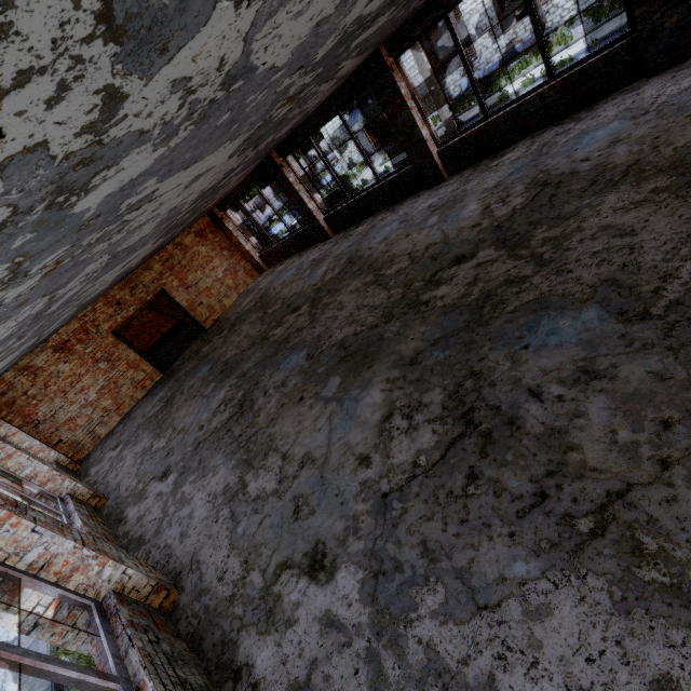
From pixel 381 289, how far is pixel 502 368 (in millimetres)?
3393

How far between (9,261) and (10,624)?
302cm

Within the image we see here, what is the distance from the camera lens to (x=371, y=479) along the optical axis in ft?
10.9

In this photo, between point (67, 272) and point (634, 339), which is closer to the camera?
point (634, 339)

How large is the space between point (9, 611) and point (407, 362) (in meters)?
4.39

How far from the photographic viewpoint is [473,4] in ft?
66.7

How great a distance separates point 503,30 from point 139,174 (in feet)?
89.5

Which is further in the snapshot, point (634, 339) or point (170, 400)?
point (170, 400)

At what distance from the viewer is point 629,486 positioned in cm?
210

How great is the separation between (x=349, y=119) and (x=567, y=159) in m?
27.0

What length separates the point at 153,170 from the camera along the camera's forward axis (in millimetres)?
3062

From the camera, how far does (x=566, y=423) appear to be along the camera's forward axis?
102 inches

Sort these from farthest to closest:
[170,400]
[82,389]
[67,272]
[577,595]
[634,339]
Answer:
[82,389], [170,400], [67,272], [634,339], [577,595]

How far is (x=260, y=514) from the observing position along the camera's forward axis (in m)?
3.95

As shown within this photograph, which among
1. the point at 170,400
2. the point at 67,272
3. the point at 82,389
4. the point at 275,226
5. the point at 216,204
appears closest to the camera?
the point at 67,272

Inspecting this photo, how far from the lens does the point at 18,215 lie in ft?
6.25

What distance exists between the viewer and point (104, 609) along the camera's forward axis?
3215 millimetres

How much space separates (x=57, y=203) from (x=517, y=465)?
3.60 metres

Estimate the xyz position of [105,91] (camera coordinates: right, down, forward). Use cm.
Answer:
(-103, -109, 148)

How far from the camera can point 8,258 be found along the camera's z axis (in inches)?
92.5

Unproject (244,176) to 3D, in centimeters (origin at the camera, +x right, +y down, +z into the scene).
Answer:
(-339, -568, 1161)

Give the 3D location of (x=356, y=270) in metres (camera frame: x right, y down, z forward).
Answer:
(0.26, -1.74, 8.00)

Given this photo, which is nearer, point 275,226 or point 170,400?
point 170,400
